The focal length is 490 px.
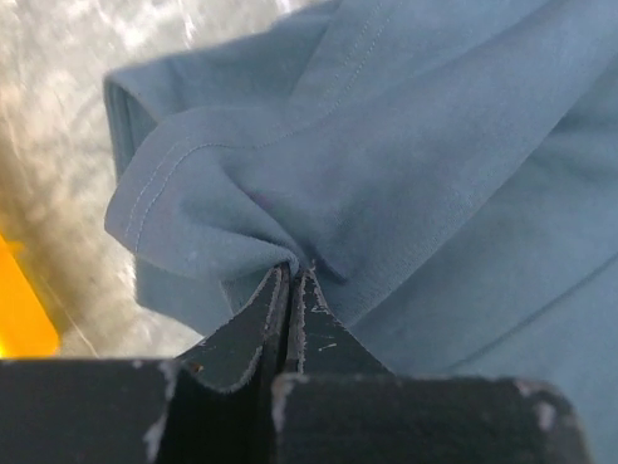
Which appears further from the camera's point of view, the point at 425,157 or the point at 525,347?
the point at 525,347

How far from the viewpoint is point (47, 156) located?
0.740 feet

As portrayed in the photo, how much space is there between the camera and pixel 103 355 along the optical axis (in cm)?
22.9

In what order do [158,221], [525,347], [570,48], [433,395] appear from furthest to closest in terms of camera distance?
[525,347] > [570,48] > [158,221] > [433,395]

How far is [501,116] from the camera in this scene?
187 mm

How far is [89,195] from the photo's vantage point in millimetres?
226

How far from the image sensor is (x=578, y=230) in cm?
21.9

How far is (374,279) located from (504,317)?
7.6 centimetres

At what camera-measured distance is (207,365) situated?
0.078 m

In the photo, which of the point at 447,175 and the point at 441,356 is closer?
the point at 447,175

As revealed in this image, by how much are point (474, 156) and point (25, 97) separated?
0.200 meters

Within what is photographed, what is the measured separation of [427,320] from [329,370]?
0.153 metres

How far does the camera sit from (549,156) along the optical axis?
219 mm

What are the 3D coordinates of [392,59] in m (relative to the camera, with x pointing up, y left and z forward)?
(0.073, -0.035, 0.205)

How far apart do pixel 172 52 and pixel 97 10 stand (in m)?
0.040

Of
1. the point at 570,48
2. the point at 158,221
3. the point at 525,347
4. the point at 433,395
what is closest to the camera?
the point at 433,395

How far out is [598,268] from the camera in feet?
0.725

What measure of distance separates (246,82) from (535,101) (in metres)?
0.120

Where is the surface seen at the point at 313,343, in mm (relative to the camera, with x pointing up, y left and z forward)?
(-20, -1, 89)

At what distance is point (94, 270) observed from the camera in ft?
0.746

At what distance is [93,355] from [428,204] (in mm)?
166

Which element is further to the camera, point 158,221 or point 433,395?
point 158,221

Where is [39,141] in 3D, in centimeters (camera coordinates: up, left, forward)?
(4.2, 12.4, 22.6)
